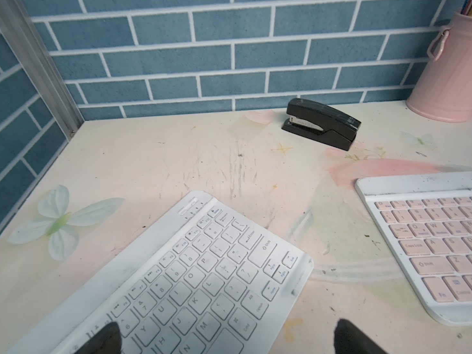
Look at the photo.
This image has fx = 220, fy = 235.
Input: right shift needed to reach the white keyboard located at (460, 223)?
Output: yes
